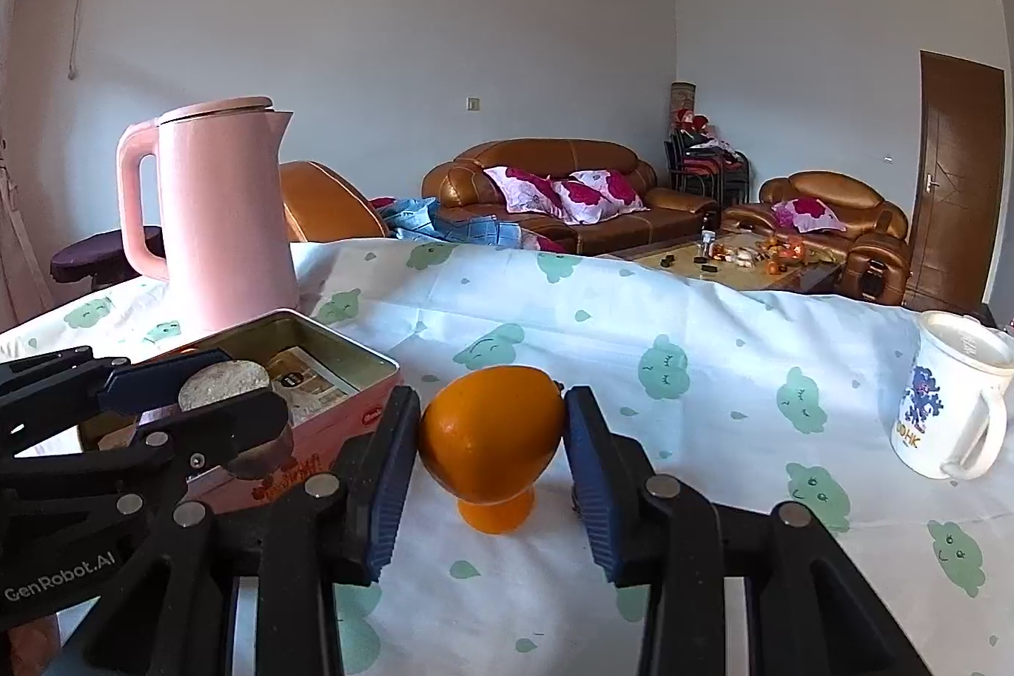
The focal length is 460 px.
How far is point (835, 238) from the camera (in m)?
2.480
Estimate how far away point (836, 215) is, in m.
2.672
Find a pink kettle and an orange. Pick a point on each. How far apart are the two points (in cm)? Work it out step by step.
Pink kettle: at (229, 263), depth: about 36.7 cm
Orange: at (488, 434), depth: about 10.5 cm
Gap across the image: about 24.2 cm
Depth gap = 36.7 - 10.5 = 26.2 cm
Total distance = sqrt(gap across the image^2 + depth gap^2) = sqrt(24.2^2 + 26.2^2) = 35.7 cm
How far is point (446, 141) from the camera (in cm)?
288.0
